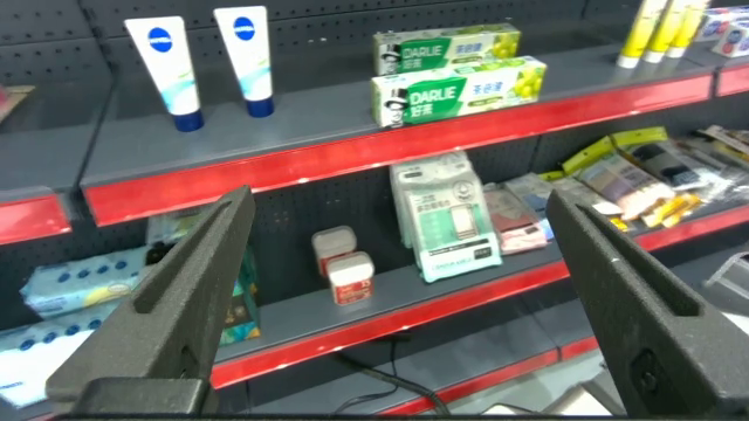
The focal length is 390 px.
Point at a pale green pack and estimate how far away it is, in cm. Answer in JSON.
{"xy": [457, 243], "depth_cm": 81.6}
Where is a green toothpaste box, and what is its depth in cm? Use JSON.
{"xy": [433, 48], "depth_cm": 56.3}
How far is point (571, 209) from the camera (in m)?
0.12
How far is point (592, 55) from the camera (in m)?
0.64
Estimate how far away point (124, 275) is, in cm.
72.5
